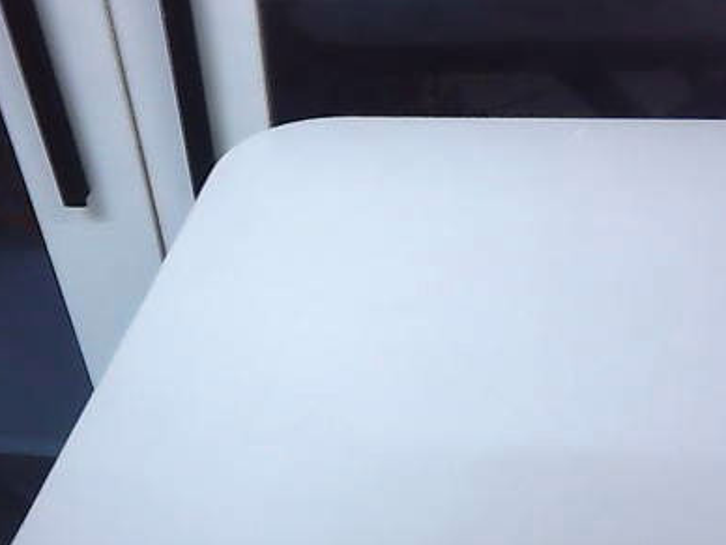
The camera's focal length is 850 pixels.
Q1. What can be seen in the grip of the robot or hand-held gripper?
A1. Nothing can be seen being held, and no gripper fingers are clearly in view.

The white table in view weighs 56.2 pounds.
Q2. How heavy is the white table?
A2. The white table weighs 56.2 pounds.

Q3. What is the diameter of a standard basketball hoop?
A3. A standard basketball hoop is 18 inches (about 46 cm) in diameter.

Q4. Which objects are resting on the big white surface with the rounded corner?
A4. None, it is bare

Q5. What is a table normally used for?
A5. Putting things on, eating or working

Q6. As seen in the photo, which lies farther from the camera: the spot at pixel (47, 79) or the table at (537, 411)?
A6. The spot at pixel (47, 79).

